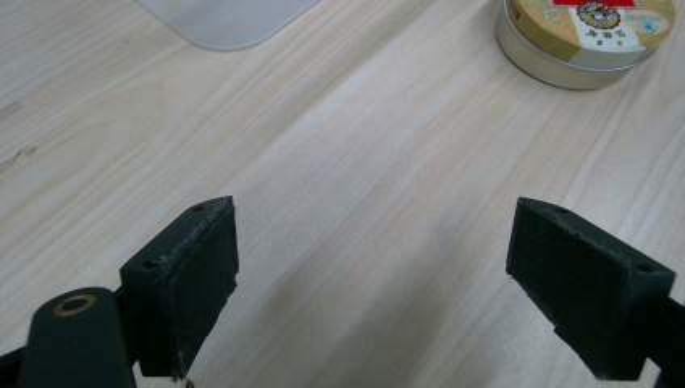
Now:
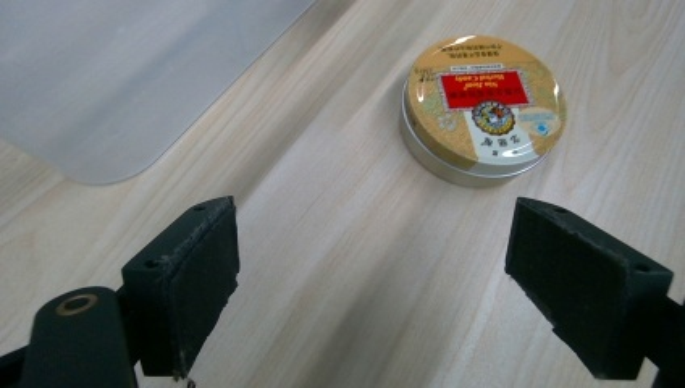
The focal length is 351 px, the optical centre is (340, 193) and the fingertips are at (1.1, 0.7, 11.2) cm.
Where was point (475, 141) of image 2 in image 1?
[580, 31]
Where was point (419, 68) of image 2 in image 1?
out of view
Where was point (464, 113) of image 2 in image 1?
[569, 9]
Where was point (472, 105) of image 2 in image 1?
[577, 4]
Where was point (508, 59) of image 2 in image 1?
out of view
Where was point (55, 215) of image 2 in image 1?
[181, 70]
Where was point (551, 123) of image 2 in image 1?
[659, 24]
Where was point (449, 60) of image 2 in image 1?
out of view
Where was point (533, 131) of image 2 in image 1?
[640, 29]
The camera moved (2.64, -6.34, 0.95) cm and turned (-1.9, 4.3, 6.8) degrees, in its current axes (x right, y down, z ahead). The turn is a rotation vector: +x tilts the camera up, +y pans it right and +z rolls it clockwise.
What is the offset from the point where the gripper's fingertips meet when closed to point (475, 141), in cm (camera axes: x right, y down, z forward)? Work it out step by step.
Match in image 1: (580, 31)
Lens distortion: small
Without the rotation = (580, 31) rotated by (1.9, -4.3, -6.8) degrees = (526, -1)
Disparity in y = -1 − 141 = -142 px
Pixels from centre = -1 − 193 = -194 px
Depth = (focal length × move down − pixels from centre × move ahead) ÷ disparity = (351 × (-6.34) − (-194) × 0.95) ÷ (-142) = (-2225.34 − (-184.3)) ÷ (-142) = -2041.04 ÷ (-142) = 14.4 cm
Right of the camera = (x − centre x) × depth ÷ focal length = (475 − 340) × 14.4 ÷ 351 = 5.5 cm
Down from the camera = (y − centre y) × depth ÷ focal length = (141 − 193) × 14.4 ÷ 351 = -2.1 cm
From the fingertips = (right, down, depth) − fingertips = (5.5, -2.1, 14.4) − (1.1, 0.7, 11.2) = (4.4, -2.8, 3.2) cm
Between the fingers? no
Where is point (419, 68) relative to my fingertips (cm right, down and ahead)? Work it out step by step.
Match in image 1: out of view, so can't triangulate
Depth ≈ 15.6 cm
Right of the camera = (x − centre x) × depth ÷ focal length = (419 − 340) × 15.6 ÷ 351 = 3.5 cm
Down from the camera = (y − centre y) × depth ÷ focal length = (68 − 193) × 15.6 ÷ 351 = -5.6 cm
From the fingertips = (right, down, depth) − fingertips = (3.5, -5.6, 15.6) − (1.1, 0.7, 11.2) = (2.4, -6.3, 4.4) cm
Between the fingers? no
